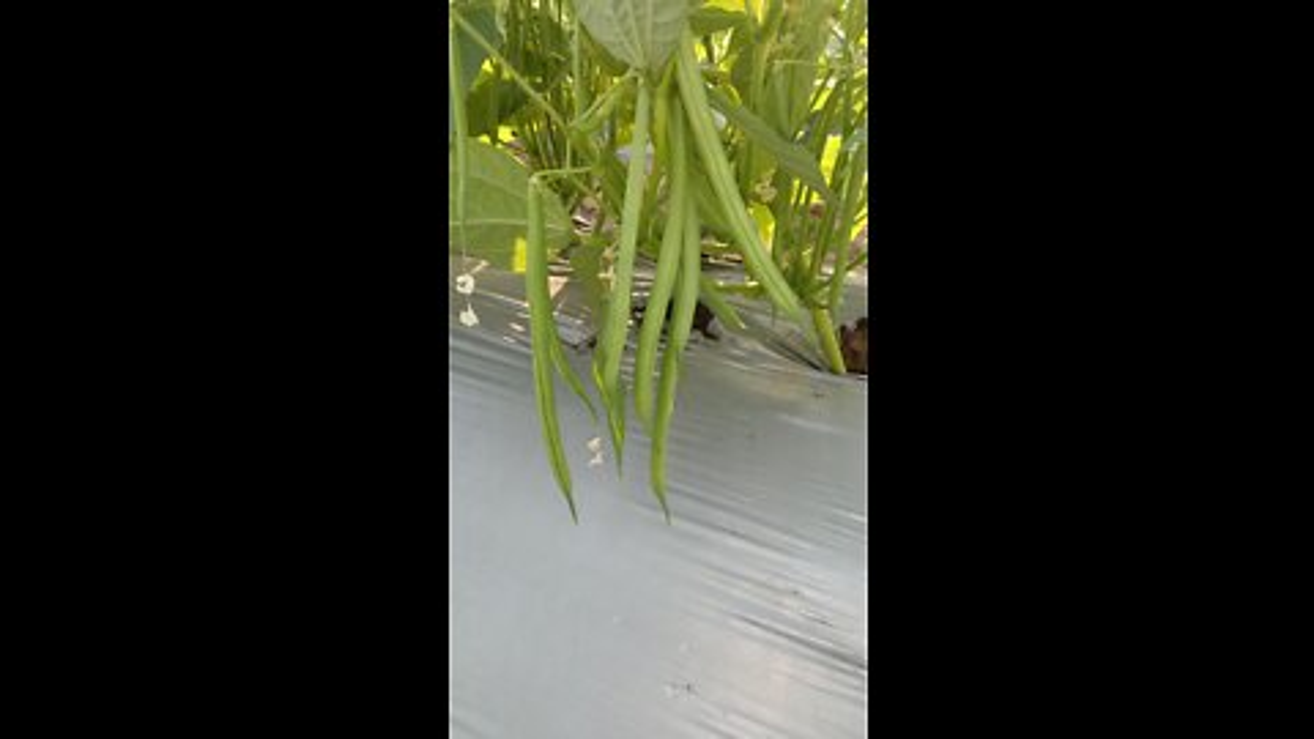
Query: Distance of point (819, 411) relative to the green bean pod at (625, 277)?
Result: 15.2 cm
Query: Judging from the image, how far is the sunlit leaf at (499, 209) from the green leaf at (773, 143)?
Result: 12.9 cm
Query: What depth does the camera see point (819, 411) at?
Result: 87.3 cm
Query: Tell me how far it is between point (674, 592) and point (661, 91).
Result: 22.8 cm
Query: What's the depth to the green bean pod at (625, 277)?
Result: 76.0 cm
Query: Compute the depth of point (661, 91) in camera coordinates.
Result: 76.2 cm
